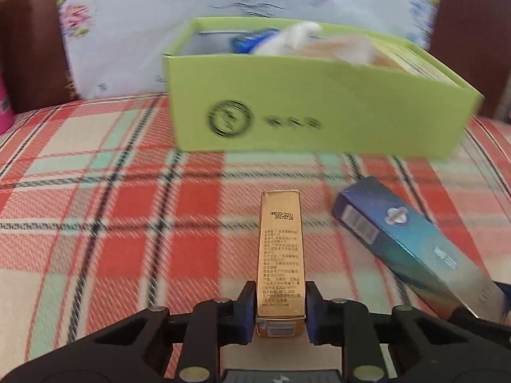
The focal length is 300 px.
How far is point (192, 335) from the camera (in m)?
0.08
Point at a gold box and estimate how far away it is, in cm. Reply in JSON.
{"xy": [282, 262], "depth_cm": 13.6}
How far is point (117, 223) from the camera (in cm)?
18.4
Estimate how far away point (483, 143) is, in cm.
32.5
